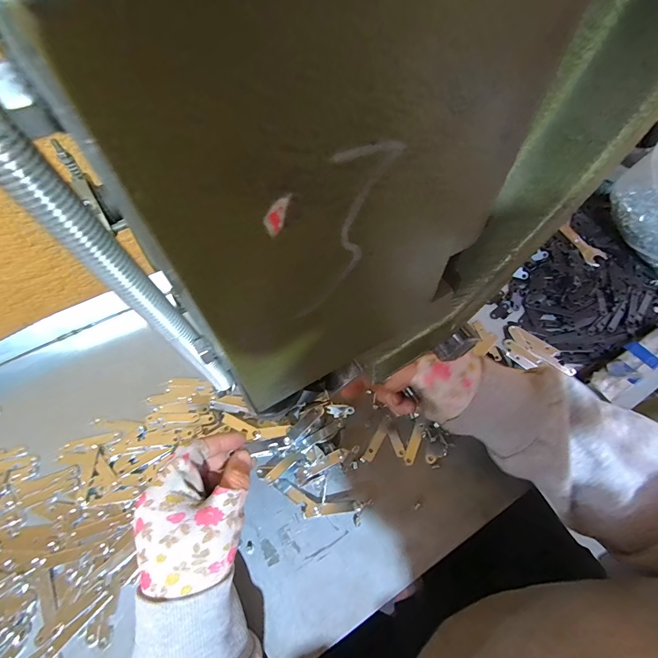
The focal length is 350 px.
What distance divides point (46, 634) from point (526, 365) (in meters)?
0.495

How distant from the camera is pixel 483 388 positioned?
28.1 cm

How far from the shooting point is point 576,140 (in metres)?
0.128

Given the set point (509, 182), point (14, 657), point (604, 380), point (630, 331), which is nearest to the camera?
point (509, 182)

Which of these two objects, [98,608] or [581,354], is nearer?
[98,608]

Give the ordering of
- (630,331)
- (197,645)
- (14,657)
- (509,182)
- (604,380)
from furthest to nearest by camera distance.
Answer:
(630,331) > (604,380) > (14,657) > (197,645) > (509,182)

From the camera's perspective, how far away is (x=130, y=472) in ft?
1.098

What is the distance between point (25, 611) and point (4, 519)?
8.1 cm

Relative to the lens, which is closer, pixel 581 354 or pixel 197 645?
pixel 197 645

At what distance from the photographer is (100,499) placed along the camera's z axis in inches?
12.77

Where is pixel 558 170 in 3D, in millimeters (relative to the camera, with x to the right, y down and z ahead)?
(87, -60, 134)

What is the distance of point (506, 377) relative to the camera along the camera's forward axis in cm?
28.3

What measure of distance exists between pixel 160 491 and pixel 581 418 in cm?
31.2

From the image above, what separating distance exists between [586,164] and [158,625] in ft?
1.045

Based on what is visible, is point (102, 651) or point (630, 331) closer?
point (102, 651)

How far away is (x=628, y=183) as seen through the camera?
1.530 ft

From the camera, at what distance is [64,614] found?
286 mm

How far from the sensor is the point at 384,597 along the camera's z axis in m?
0.291

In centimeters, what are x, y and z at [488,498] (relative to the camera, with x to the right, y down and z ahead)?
(14.7, 15.5, 32.4)

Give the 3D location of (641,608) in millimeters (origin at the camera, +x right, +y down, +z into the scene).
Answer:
(210, 188, 238)

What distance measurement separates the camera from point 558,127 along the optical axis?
13.1 centimetres

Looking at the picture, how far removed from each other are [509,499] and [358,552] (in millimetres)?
146

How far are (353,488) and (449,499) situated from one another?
3.44 inches
